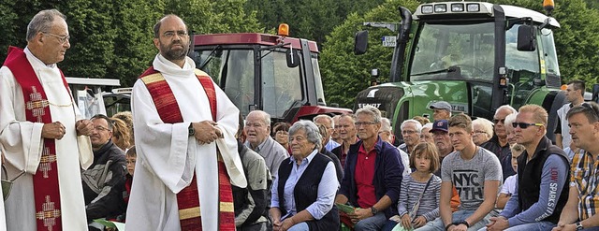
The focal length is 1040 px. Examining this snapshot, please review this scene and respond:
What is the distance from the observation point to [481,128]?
9.38m

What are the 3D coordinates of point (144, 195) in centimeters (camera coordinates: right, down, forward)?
(-94, 49, 632)

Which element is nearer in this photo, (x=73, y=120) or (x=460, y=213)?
(x=73, y=120)

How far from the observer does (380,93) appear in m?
14.2

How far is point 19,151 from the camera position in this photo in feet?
21.4

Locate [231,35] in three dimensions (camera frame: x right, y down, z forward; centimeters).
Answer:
(-103, -123, 1580)

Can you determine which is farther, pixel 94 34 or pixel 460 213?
pixel 94 34

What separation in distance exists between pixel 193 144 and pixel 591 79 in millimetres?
42219

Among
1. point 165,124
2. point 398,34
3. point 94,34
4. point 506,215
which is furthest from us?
point 94,34

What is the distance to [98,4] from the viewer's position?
33812mm

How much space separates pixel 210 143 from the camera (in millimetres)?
6309

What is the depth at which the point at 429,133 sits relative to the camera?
9.88 meters

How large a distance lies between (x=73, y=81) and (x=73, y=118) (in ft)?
33.2

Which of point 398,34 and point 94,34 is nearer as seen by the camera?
point 398,34

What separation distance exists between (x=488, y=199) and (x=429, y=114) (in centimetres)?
573

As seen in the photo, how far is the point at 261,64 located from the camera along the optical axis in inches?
616

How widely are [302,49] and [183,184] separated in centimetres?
1079

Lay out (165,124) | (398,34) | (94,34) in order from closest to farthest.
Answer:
(165,124) < (398,34) < (94,34)

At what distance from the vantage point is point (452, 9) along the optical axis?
13.7m

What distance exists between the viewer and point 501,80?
13.6 metres

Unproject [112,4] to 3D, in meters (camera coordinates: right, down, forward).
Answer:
(-6.23, -3.72, 34.62)

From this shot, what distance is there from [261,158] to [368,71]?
4028 cm

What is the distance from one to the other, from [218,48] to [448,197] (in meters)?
8.07
